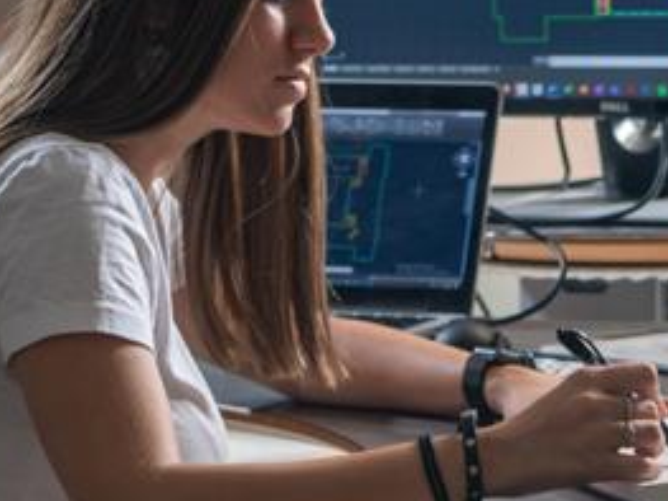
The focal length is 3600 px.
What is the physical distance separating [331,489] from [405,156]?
2.57 ft

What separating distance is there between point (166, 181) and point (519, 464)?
0.45 metres

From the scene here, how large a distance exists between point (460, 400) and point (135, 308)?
40 centimetres

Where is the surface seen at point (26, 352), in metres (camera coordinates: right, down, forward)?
(-0.15, 0.05, 1.81)

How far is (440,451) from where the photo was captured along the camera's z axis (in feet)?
5.93

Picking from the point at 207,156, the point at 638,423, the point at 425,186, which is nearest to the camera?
the point at 638,423

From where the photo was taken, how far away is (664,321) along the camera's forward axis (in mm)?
2724

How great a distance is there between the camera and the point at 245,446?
15.2 feet

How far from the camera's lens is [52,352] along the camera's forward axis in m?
1.80

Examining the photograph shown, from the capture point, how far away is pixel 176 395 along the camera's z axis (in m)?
1.99

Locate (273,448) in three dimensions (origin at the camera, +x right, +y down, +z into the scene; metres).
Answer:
(-0.08, 0.25, 4.63)

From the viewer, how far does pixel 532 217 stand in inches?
116

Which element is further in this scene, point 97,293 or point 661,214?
point 661,214

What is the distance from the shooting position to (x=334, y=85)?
2598mm

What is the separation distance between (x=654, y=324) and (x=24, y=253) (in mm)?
779

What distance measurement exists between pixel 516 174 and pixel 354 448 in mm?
1948

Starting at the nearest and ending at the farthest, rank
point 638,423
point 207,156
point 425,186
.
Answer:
point 638,423
point 207,156
point 425,186

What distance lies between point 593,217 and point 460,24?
0.21 metres

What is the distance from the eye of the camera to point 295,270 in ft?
7.18

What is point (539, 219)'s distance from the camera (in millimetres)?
2927

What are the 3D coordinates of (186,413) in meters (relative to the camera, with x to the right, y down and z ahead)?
(-0.08, 0.09, 1.99)

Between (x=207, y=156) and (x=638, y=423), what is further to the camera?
(x=207, y=156)

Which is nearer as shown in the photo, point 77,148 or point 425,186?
point 77,148
